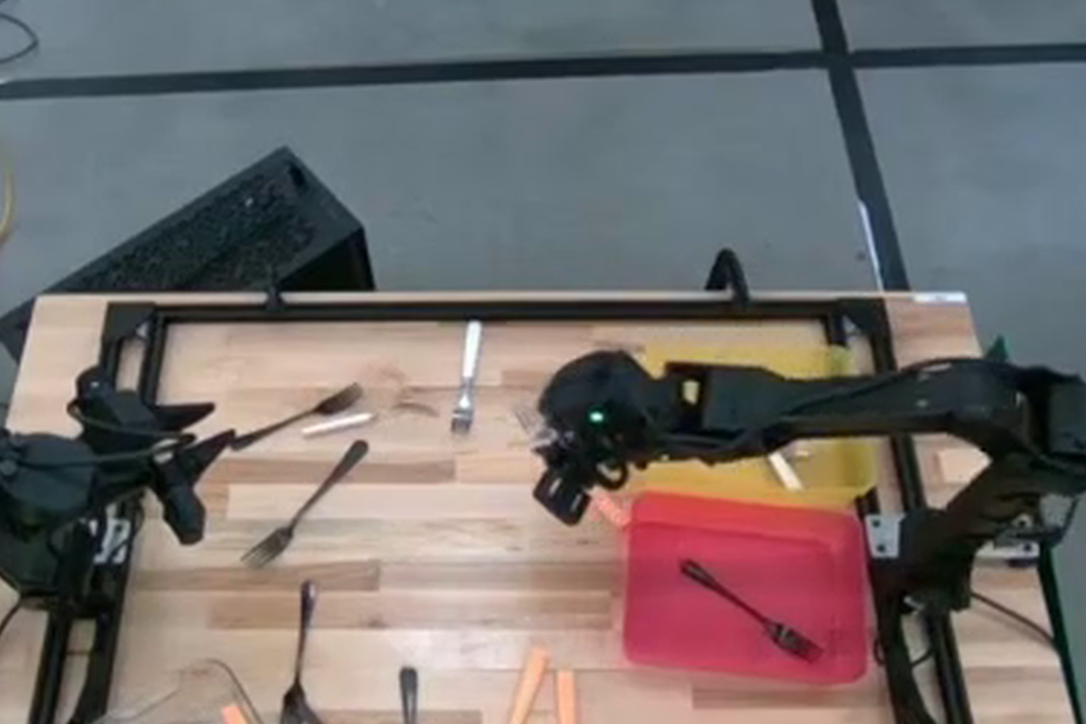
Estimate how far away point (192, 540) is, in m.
0.803
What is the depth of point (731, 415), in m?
0.746
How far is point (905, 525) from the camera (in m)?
0.931
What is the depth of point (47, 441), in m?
0.695
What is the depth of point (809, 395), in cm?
73.0
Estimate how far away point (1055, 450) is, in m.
0.668
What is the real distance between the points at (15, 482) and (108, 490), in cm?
11.1
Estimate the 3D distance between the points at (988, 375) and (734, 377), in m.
0.185
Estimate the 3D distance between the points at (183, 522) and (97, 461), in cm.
8.9
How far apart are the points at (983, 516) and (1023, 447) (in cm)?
15.8
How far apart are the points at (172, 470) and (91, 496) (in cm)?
6.9
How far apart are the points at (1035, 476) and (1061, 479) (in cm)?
1.7
